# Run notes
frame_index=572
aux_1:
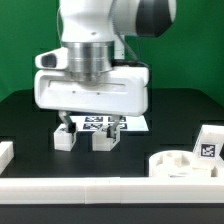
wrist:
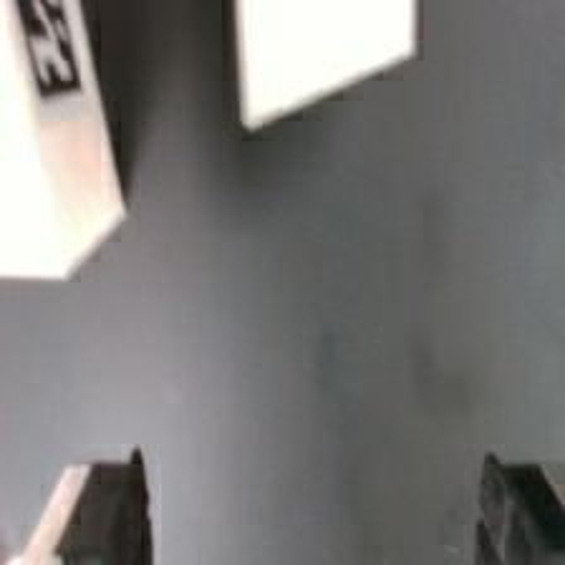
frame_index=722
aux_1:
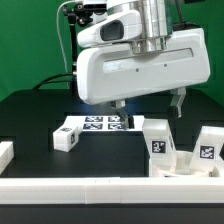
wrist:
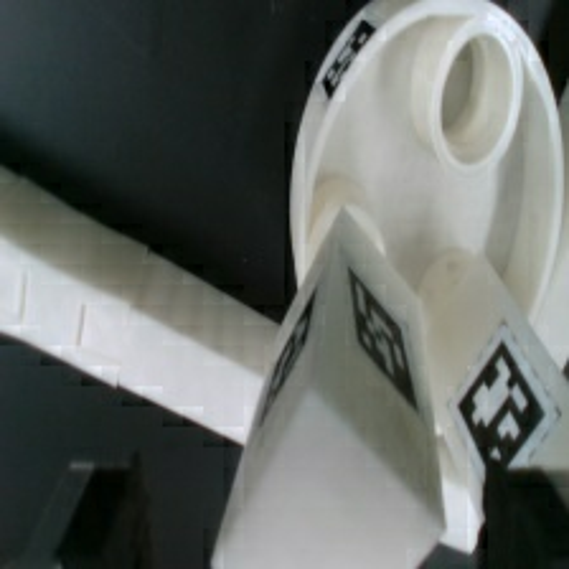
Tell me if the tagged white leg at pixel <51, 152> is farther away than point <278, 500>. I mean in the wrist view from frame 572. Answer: Nope
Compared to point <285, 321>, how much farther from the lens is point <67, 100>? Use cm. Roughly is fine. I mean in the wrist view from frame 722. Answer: Approximately 2 cm
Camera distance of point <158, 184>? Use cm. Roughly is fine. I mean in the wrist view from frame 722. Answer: Approximately 17 cm
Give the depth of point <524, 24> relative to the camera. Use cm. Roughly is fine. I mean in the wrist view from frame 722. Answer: Approximately 17 cm
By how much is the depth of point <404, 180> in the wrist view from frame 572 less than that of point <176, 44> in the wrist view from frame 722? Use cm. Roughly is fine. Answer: 3 cm
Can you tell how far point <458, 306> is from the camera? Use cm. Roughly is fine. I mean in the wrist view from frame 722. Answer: Approximately 16 cm
